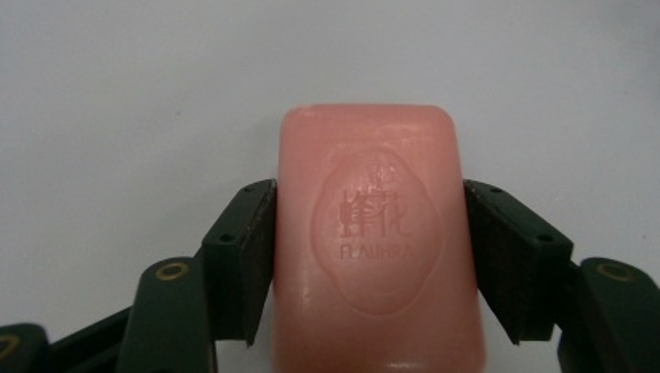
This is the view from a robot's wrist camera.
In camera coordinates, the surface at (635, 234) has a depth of 0.118 m.
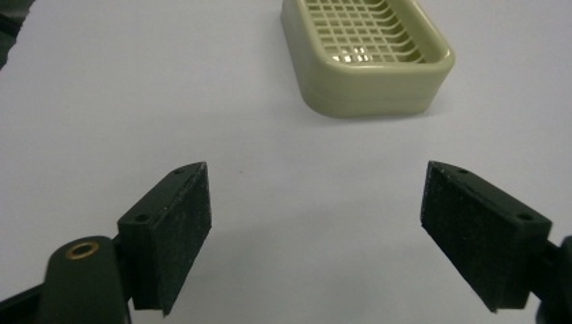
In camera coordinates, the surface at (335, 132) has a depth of 0.168 m.
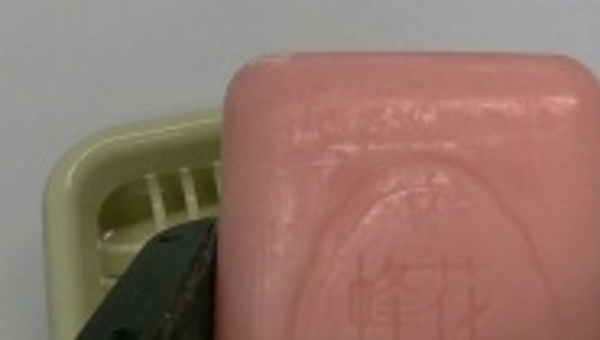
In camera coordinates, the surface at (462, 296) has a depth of 0.080 m.
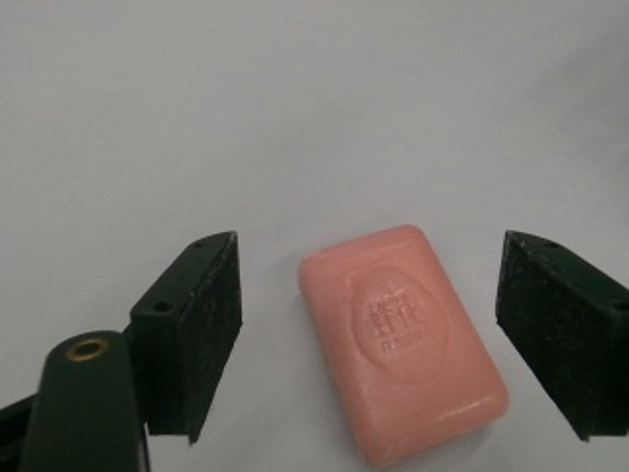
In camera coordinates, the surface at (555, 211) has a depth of 0.201 m.
